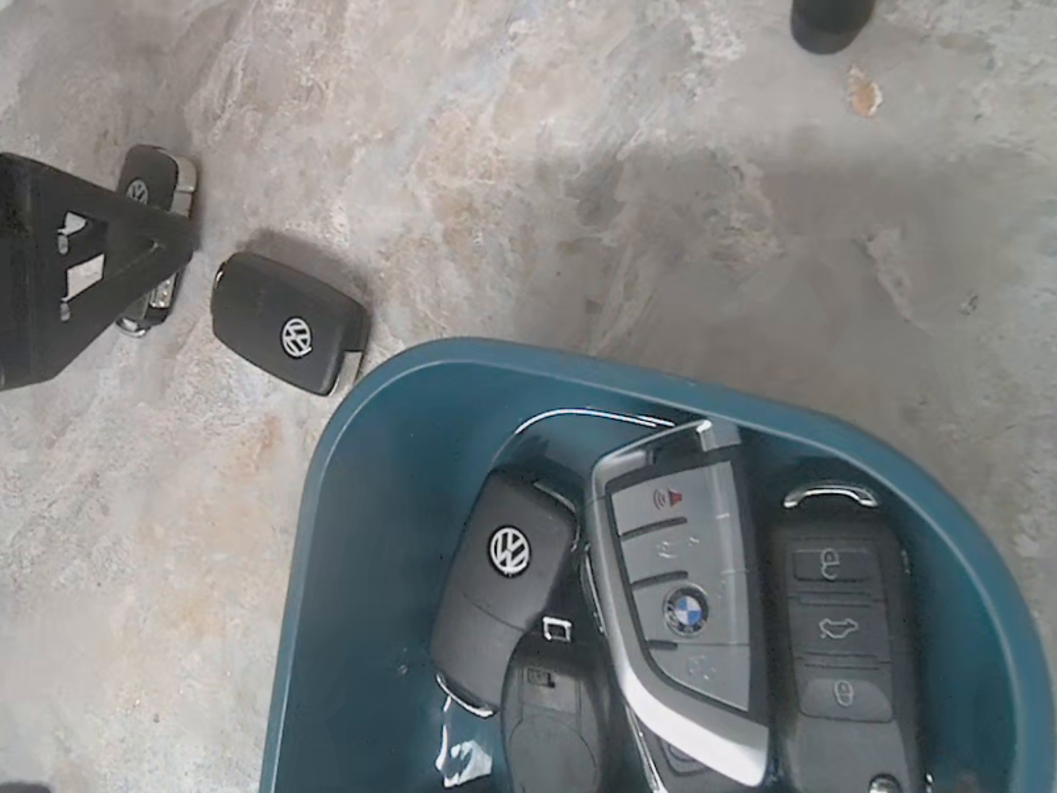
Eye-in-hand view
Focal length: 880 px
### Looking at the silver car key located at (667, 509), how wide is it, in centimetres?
3.7

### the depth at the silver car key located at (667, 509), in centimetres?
22.0

